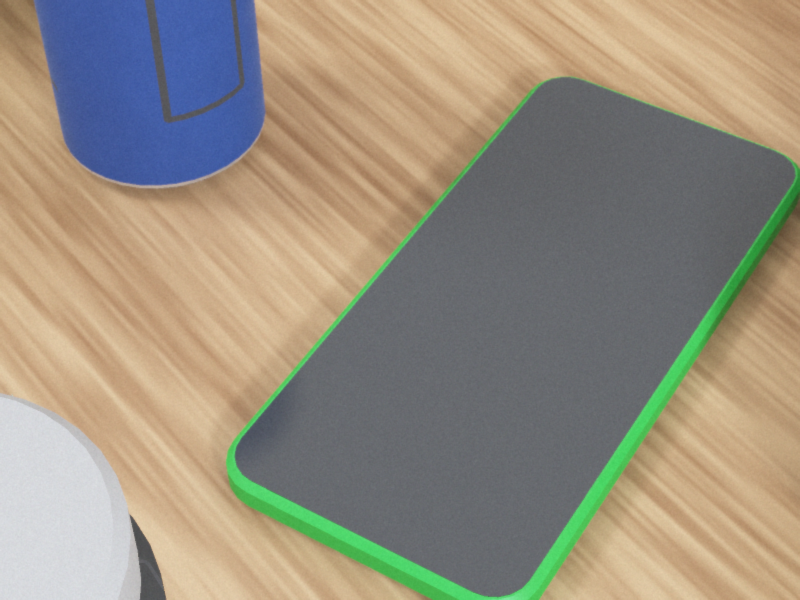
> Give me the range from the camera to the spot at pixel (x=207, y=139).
Close to 434 millimeters.
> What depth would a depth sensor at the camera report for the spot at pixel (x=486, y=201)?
Roughly 430 millimeters.
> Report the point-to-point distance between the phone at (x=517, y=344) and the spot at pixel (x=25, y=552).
That's roughly 187 millimeters.
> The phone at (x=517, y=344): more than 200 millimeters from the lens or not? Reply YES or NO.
YES
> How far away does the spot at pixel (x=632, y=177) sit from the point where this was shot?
435 millimeters, roughly.
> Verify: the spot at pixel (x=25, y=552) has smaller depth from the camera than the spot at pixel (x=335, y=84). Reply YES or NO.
YES
